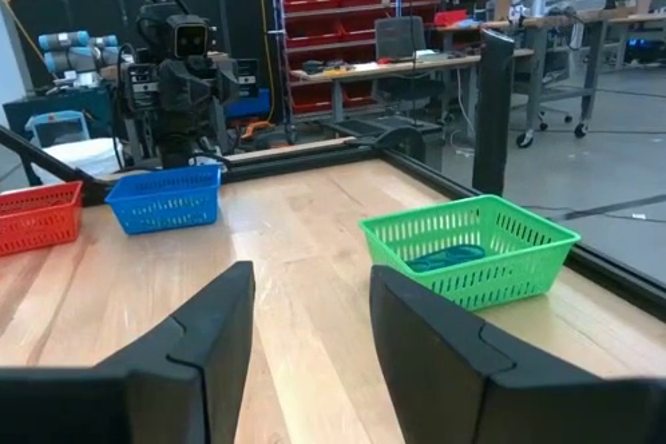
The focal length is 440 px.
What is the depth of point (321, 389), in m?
0.306
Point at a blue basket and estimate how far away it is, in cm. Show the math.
Location: (161, 201)
Endpoints: (111, 207), (217, 192)
Apparent size = √((217 − 111)² + (207 − 192)²) = 107 px
True size ≈ 13.9 cm
Depth = focal length × true size / apparent size = 440 × 13.9 / 107 = 57.2 cm
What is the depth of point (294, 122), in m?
3.749
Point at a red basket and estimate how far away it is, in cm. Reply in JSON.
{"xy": [24, 221], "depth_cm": 55.8}
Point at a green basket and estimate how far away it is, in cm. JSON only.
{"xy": [484, 274], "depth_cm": 33.8}
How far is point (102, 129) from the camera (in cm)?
258.9
